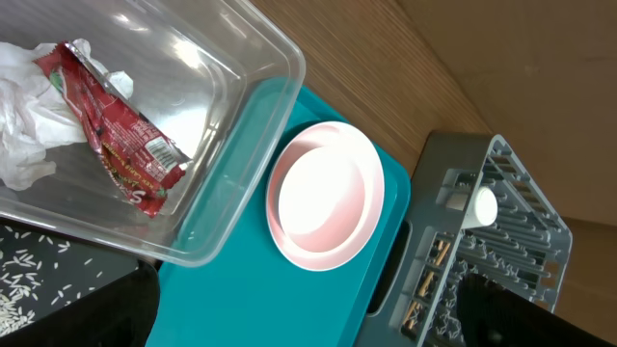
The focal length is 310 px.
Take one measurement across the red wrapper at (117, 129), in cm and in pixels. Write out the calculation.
Real span ≈ 12.9 cm
Opposite edges: (54, 49), (166, 191)
Span in pixels = √((166 − 54)² + (191 − 49)²) = 181 px
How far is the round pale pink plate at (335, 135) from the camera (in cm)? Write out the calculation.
Real span ≈ 18.3 cm
Opposite edges: (325, 122), (325, 270)
Span in pixels = 270 − 122 = 148 px
Depth = focal length × real span / span in pixels = 310 × 18.3 / 148 = 38.3 cm
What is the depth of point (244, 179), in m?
0.242
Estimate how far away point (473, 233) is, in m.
0.605
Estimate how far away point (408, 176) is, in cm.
47.9
